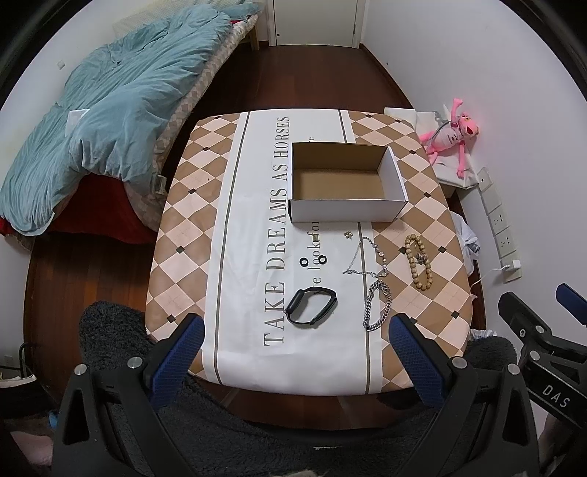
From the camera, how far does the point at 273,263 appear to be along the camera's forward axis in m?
0.344

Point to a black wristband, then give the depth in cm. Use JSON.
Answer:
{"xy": [312, 306], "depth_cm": 32.1}

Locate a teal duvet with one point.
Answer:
(109, 110)

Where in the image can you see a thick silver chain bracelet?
[378,306]

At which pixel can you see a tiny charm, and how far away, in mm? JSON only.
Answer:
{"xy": [347, 236], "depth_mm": 358}

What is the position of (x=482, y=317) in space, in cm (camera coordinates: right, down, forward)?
(74.1, 27.2, 63.3)

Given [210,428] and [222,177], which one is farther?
[222,177]

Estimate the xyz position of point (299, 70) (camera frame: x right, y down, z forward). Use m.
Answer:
(0.029, -1.375, 1.334)

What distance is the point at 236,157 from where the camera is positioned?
0.424m

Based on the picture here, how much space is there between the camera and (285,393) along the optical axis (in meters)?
0.285

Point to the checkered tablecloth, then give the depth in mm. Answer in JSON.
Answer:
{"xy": [190, 228], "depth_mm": 368}

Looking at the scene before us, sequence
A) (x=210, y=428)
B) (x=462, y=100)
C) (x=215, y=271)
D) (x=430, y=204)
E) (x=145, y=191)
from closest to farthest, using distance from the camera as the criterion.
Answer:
(x=210, y=428) < (x=215, y=271) < (x=430, y=204) < (x=145, y=191) < (x=462, y=100)

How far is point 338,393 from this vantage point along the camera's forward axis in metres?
0.277

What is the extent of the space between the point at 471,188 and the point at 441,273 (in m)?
0.677

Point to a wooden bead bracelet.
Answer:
(418,262)

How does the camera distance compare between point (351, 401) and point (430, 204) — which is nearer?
point (430, 204)

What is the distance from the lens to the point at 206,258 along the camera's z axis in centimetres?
34.8

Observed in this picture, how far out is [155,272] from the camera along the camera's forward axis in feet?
1.113

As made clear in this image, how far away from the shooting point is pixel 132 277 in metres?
0.813

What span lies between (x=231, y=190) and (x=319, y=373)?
34.2 cm

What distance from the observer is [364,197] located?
38.2 centimetres

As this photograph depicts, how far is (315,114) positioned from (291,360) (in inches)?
20.44

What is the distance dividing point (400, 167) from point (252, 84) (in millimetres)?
1392
